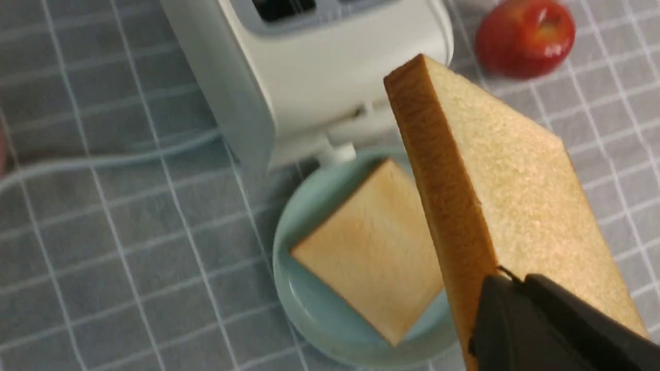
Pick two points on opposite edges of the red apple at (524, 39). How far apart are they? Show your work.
Real span ≈ 8.1 cm
Opposite edges: (475, 39), (574, 39)
Span in the image = 574 - 475 = 99 px
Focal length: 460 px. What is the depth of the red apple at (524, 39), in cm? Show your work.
Depth = focal length * real span / span in the image = 460 * 8.1 / 99 = 37.6 cm
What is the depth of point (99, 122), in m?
0.350
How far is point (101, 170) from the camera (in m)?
0.348
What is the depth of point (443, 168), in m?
0.126
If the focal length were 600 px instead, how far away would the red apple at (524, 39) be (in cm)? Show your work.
Depth = focal length * real span / span in the image = 600 * 8.1 / 99 = 49.1 cm
